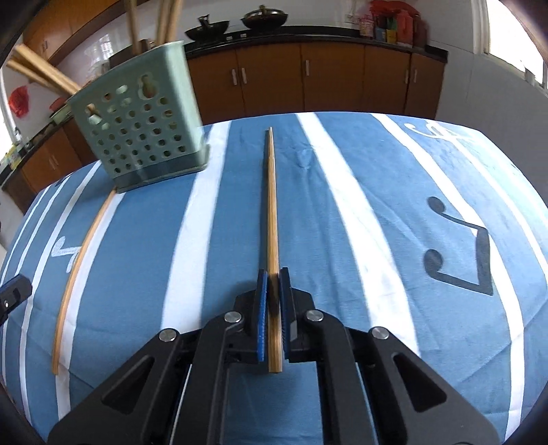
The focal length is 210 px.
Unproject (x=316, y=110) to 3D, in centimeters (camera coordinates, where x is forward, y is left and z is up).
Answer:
(123.7, -28.4, 73.6)

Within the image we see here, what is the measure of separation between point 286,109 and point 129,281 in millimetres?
1348

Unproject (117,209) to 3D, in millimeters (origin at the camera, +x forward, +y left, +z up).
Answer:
(194, 178, 15)

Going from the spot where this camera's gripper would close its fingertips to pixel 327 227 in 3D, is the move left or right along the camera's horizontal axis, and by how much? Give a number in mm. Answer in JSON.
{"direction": "right", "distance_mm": 39}

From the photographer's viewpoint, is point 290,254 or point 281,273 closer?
point 281,273

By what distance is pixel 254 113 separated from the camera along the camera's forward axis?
122.6 cm

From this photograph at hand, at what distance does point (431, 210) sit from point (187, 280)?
0.691ft

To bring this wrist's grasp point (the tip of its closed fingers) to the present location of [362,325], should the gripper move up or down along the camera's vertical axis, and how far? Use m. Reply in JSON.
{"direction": "down", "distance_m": 0.023}

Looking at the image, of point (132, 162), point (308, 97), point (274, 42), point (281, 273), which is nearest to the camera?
point (281, 273)

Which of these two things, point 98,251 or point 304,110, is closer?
point 98,251

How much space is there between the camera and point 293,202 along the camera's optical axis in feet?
0.570

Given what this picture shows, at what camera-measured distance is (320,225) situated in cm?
15.5

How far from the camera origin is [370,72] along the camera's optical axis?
100.2 centimetres

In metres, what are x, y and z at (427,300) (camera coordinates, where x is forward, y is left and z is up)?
(0.106, -0.102, -0.051)

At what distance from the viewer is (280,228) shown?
157 millimetres

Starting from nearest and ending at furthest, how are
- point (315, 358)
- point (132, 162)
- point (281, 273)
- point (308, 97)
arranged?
point (315, 358) → point (281, 273) → point (132, 162) → point (308, 97)

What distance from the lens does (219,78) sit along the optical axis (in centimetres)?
101.2

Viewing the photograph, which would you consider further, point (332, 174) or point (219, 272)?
point (332, 174)

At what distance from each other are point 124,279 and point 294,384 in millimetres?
147

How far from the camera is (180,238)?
160 millimetres

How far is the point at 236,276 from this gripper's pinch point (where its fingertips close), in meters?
0.026

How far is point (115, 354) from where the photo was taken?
0.096 metres

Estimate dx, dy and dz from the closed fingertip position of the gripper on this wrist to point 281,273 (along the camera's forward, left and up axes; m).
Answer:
(-0.016, -0.003, 0.009)

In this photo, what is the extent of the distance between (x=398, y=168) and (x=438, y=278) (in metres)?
0.130

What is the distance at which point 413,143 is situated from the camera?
23.3 cm

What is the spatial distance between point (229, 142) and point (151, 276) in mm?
186
